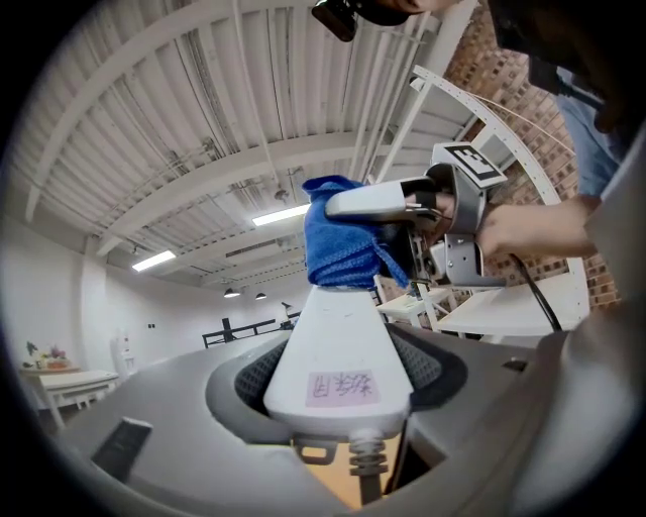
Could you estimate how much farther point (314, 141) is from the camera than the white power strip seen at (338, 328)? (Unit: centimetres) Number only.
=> 144.8
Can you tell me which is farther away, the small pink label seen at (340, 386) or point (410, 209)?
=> point (410, 209)
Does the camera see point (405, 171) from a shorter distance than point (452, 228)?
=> No.
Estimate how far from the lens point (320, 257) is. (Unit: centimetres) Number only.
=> 13.0
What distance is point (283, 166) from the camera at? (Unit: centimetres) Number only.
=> 155.3
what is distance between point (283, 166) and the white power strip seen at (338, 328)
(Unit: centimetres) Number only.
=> 190.3
